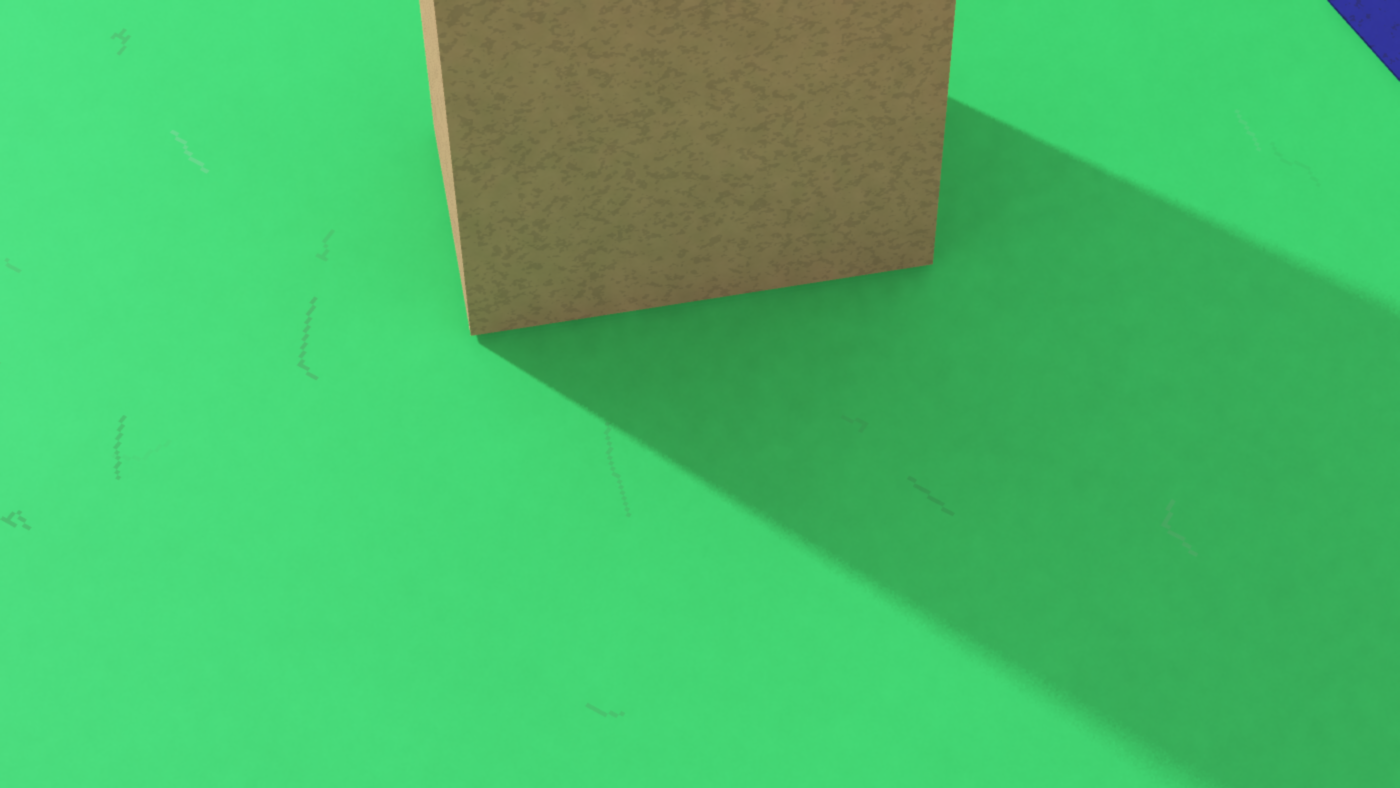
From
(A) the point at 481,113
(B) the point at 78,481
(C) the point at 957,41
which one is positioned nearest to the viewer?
(A) the point at 481,113

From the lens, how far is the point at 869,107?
20.72 inches

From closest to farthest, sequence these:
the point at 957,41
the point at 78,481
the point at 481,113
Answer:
the point at 481,113
the point at 78,481
the point at 957,41

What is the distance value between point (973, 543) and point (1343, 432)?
0.06m

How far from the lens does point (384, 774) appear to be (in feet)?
1.70

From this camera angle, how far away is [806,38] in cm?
50.9

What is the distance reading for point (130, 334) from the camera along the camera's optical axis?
0.56 metres

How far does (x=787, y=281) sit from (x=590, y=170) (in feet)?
0.16

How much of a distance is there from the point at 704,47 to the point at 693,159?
0.03 metres

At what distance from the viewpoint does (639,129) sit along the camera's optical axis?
52.1 centimetres

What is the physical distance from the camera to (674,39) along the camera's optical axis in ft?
1.65

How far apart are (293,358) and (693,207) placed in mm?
69

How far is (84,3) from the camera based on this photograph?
595mm

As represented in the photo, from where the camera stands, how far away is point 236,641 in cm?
53.1

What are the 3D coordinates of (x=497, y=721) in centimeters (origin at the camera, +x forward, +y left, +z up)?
(52.3, 3.0, -4.8)

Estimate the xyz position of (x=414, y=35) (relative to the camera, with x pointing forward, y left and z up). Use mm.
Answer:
(591, 47, 60)

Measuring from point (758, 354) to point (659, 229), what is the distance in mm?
28

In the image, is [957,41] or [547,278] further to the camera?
[957,41]

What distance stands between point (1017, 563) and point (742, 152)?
0.245 feet

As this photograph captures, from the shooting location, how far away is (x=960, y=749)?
521 mm

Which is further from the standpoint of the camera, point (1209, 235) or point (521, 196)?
point (1209, 235)

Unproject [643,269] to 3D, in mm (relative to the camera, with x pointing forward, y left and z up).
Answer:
(551, 9, 19)

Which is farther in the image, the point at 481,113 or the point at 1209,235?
the point at 1209,235
